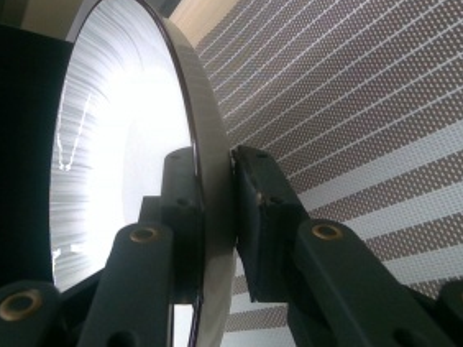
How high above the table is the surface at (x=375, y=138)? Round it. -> 0.00 m
